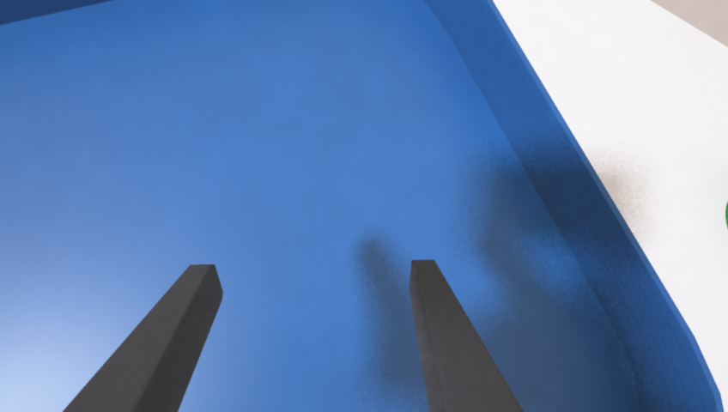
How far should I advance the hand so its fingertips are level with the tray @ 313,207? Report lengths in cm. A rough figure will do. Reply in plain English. The fingertips would draw level with the tray @ 313,207 after a forward move of 7 cm.
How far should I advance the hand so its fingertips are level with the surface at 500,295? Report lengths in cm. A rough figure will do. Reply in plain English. The fingertips would draw level with the surface at 500,295 after a forward move of 5 cm.
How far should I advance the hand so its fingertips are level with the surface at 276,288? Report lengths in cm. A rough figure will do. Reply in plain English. The fingertips would draw level with the surface at 276,288 after a forward move of 5 cm.
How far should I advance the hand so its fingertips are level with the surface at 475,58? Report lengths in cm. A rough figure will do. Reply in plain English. The fingertips would draw level with the surface at 475,58 after a forward move of 13 cm.
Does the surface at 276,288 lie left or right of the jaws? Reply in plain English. For alignment with the surface at 276,288, the direction of travel is left.
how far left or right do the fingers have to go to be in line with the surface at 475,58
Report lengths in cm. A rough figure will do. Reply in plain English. The arm's lateral step to align the jaws with the surface at 475,58 is 7 cm right.
